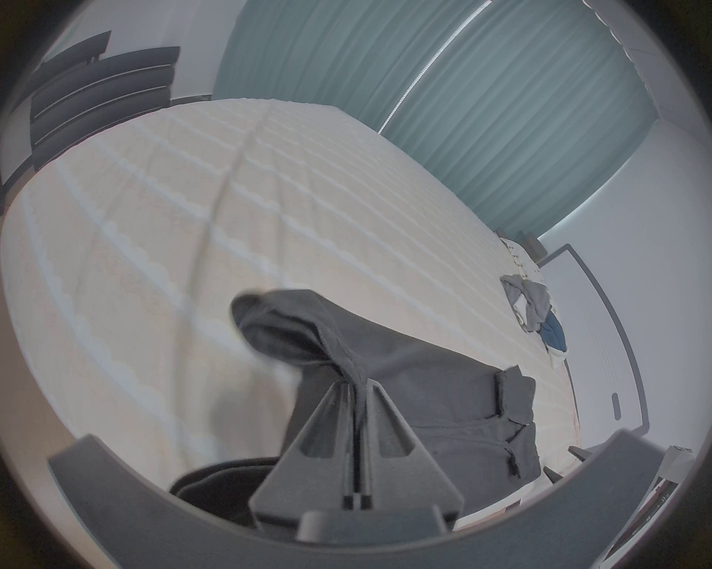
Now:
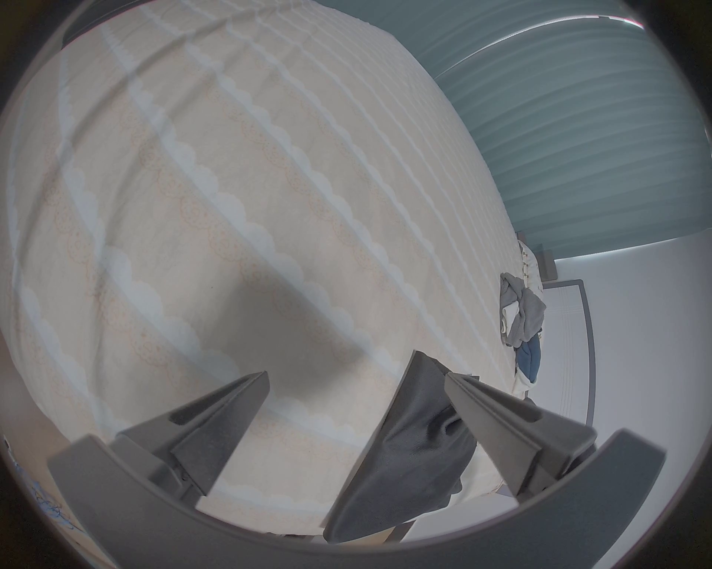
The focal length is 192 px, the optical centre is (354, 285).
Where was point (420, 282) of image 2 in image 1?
[455, 317]
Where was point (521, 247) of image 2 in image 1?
[505, 243]
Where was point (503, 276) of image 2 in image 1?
[502, 279]
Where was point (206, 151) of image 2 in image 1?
[320, 285]
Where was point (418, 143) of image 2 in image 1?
[408, 213]
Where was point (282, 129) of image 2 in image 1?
[347, 252]
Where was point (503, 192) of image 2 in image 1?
[470, 203]
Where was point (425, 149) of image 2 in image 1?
[414, 215]
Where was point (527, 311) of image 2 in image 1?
[533, 298]
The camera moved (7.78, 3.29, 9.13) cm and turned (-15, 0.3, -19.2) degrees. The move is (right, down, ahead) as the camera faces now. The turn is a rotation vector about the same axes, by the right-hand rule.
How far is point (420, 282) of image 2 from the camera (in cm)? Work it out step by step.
In image 1: (455, 317)
Lens distortion: too large to triangulate
Depth ≈ 22.1 cm
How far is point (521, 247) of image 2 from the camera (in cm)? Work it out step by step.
In image 1: (505, 243)
Lens distortion: too large to triangulate
Depth ≈ 107.1 cm
